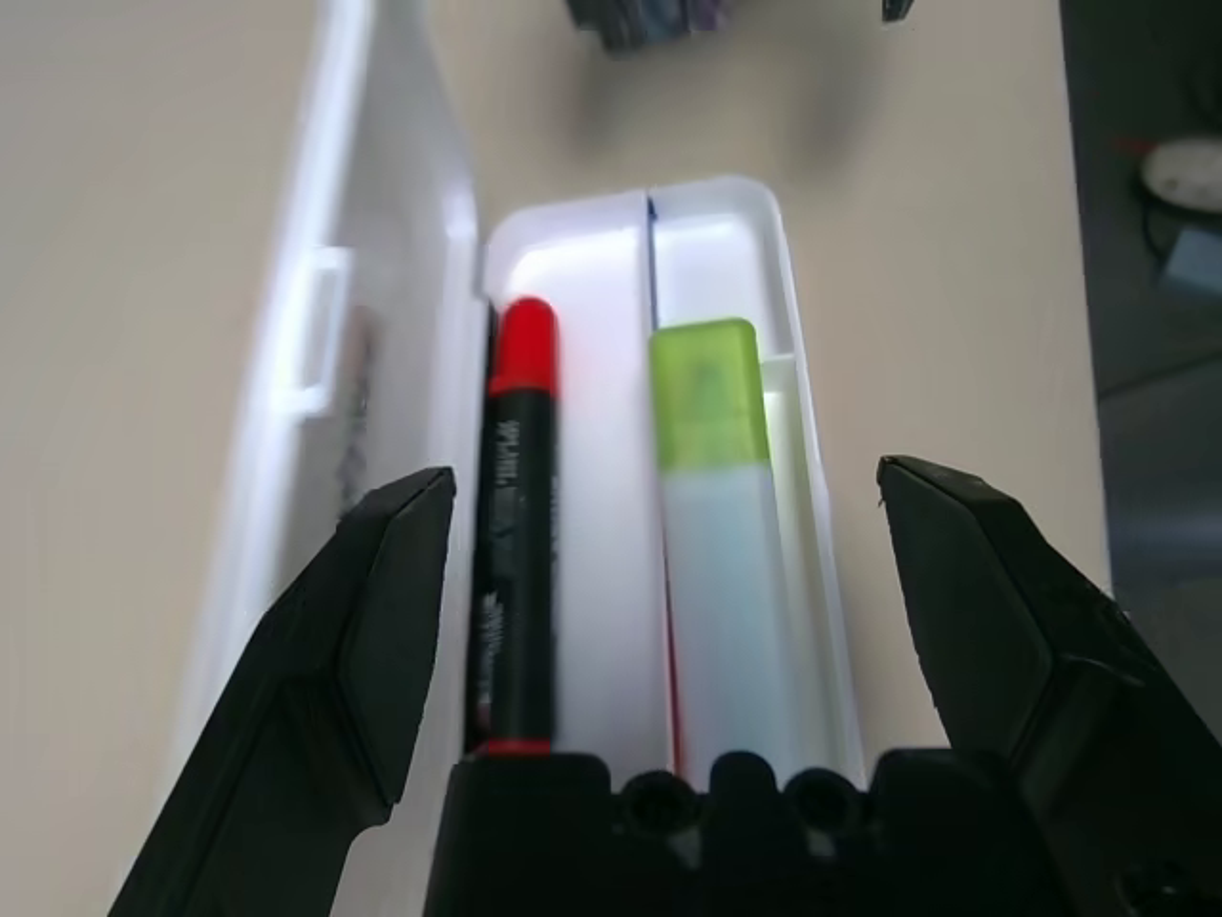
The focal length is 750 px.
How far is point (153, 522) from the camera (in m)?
0.22
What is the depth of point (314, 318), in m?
0.12
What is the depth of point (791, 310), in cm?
20.5
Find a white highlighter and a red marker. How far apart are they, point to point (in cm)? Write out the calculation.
White highlighter: at (716, 554), depth ~ 16.9 cm
Red marker: at (518, 545), depth ~ 18.1 cm
Difference in the image plane ~ 4.6 cm
Depth difference = 18.1 - 16.9 = 1.2 cm
Distance = sqrt(difference in the image plane**2 + depth difference**2) = sqrt(4.6**2 + 1.2**2) = 4.8 cm
